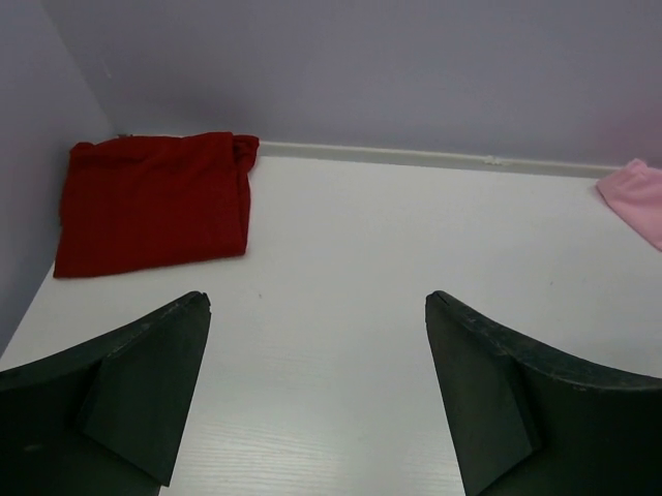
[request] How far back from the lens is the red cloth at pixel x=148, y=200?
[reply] 54.6cm
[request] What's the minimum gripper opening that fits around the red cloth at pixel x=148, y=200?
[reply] 25.1cm
